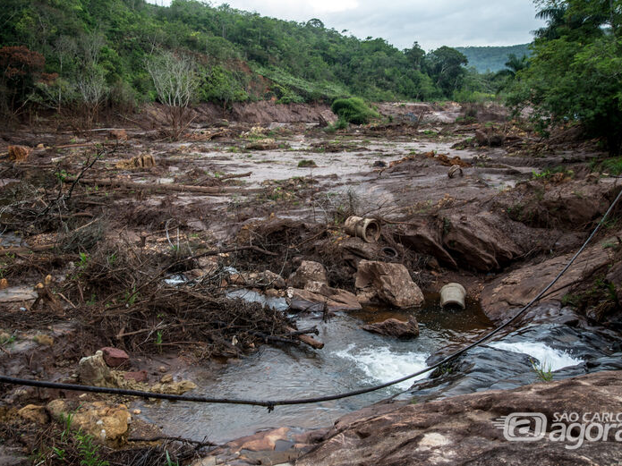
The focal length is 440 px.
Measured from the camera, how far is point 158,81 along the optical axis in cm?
2905

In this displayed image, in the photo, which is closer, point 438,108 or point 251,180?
point 251,180

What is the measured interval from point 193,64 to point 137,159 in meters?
23.2

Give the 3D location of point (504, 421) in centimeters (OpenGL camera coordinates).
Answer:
(105, -102, -238)

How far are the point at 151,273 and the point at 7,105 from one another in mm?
23985

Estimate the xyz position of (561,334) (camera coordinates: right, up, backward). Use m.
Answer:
(3.13, -1.26, -5.51)

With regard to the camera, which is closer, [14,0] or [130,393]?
[130,393]

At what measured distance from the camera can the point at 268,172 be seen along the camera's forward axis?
57.6ft

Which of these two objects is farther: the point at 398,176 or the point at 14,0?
the point at 14,0

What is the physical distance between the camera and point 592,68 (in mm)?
12216

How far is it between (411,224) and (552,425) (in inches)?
271

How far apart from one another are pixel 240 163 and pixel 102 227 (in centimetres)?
1156

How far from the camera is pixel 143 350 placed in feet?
16.3

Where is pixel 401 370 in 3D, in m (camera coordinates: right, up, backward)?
(1.09, -1.66, -5.28)

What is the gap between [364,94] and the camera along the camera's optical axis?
61310 mm

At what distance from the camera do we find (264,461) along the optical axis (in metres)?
3.15

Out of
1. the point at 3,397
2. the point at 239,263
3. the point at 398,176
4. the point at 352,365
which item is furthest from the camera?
the point at 398,176

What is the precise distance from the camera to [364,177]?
1589 centimetres

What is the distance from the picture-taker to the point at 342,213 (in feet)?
31.8

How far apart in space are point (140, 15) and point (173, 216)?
43493mm

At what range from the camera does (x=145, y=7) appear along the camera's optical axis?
53743 mm

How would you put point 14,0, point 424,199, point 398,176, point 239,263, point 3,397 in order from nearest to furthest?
point 3,397, point 239,263, point 424,199, point 398,176, point 14,0

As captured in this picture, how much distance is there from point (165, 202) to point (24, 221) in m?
3.27
